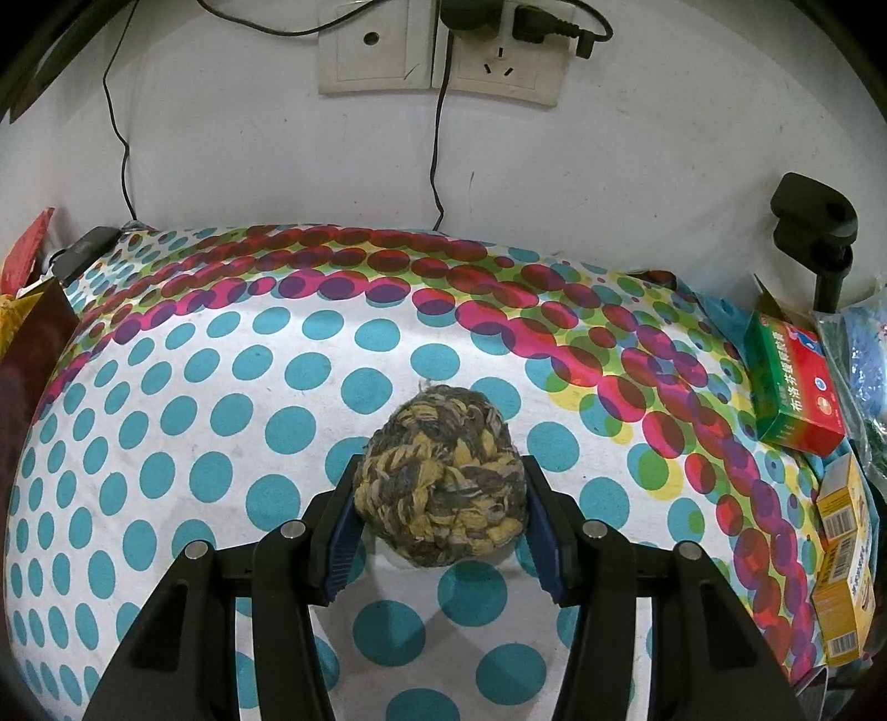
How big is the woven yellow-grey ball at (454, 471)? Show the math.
Actual span ≈ 4.7 cm
Edge pixels: (358, 512), (514, 446)
Apparent span = √((514 − 358)² + (512 − 446)²) = 169 px
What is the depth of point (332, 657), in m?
0.082
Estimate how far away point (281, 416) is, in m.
0.143
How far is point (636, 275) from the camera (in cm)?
24.8
